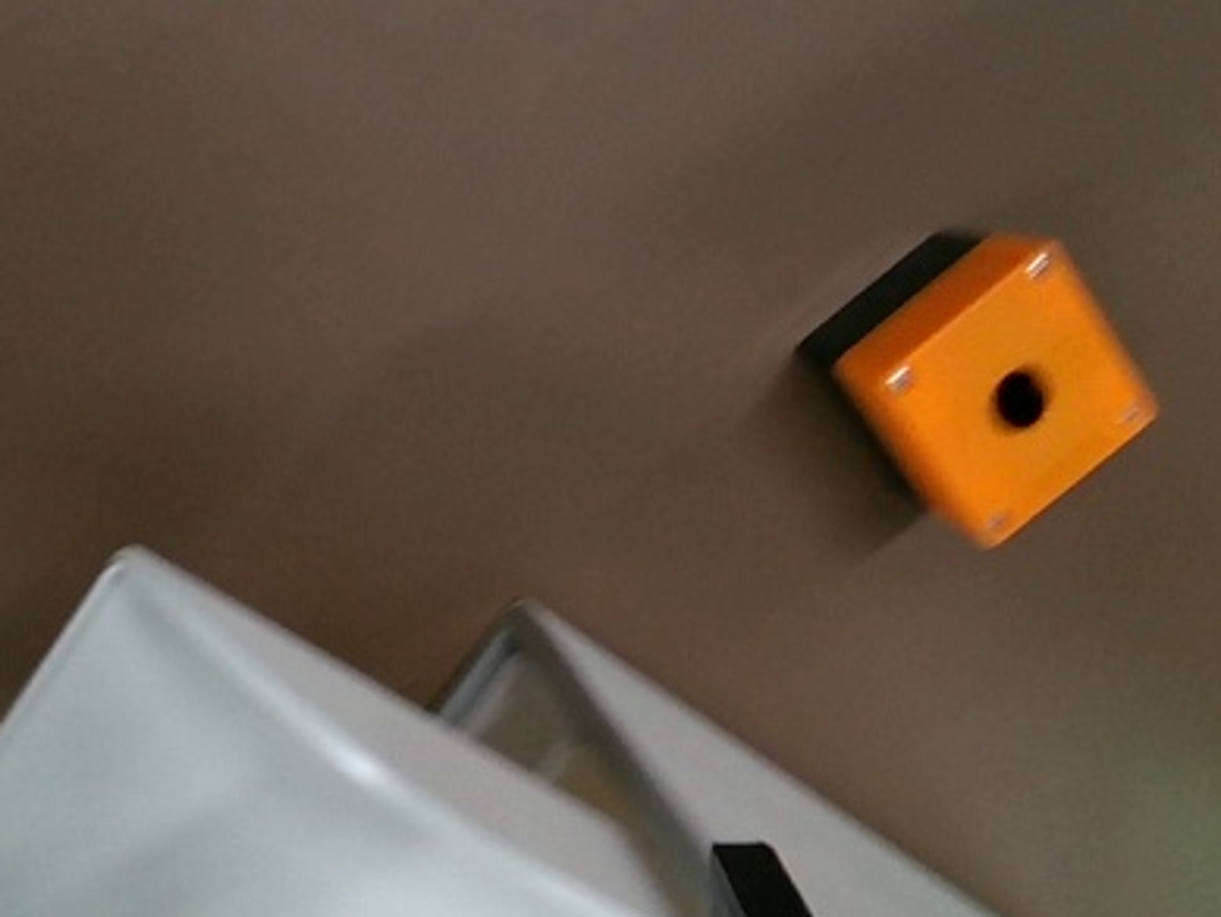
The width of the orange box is 8.3 centimeters.
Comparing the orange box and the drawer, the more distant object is the orange box.
